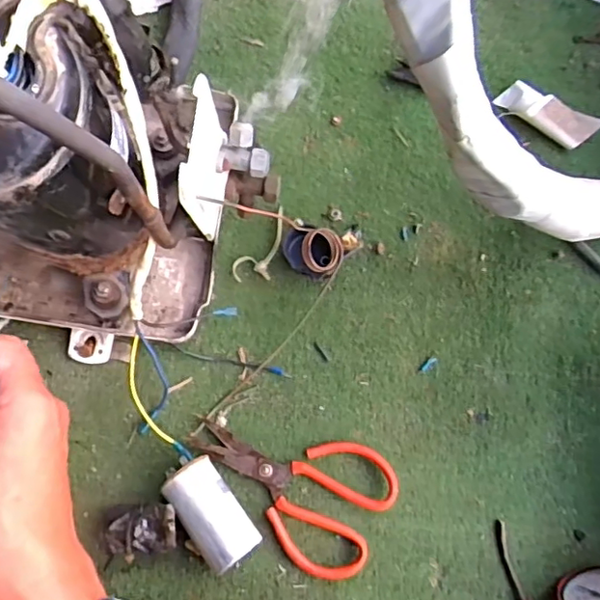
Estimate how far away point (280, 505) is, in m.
0.509
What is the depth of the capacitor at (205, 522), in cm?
50.6
